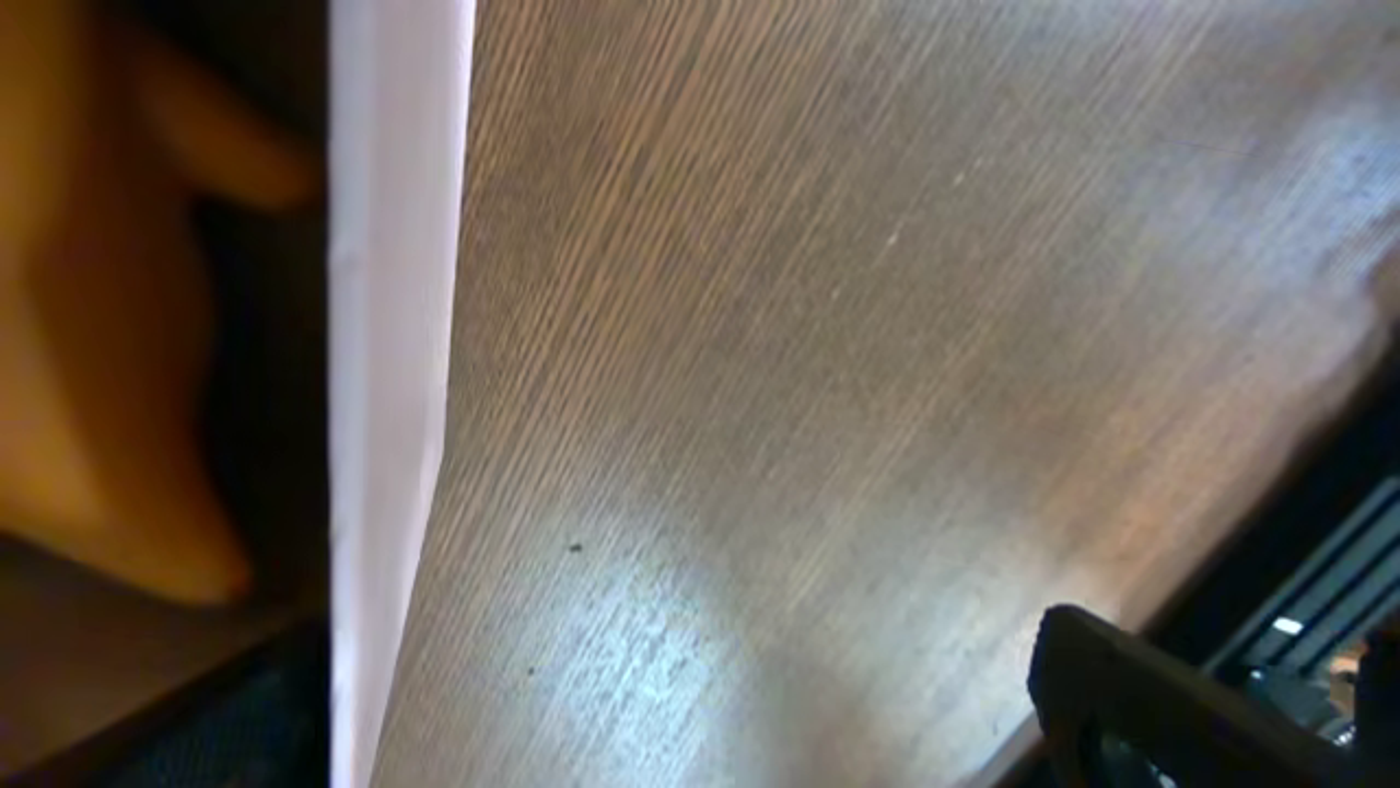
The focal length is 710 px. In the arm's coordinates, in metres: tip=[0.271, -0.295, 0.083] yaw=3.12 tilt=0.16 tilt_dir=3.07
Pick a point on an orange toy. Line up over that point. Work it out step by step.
Orange toy: at (127, 134)
Going straight down, the gripper lands at: (637, 367)
Gap right in the image ≈ -0.078 m
Gap up in the image ≈ 0.060 m
Image right, in the arm's axes = (cos(yaw), sin(yaw)) = (cos(3.12), sin(3.12)) = (-1.000, 0.022)
Image up, in the arm's axes = (-sin(yaw), cos(yaw)) = (-0.022, -1.000)
Move = gap right × image right + gap up × image up = -0.078 × (-1.000, 0.022) + 0.060 × (-0.022, -1.000) = (0.077, -0.062) m
New position = tip + move = (0.271, -0.295) + (0.077, -0.062) = (0.348, -0.357) m
Length of the move = √(0.077² + (-0.062)²) = 0.099 m
Already lined up (within 0.02 m)? 0.099 ≥ 0.02, so no
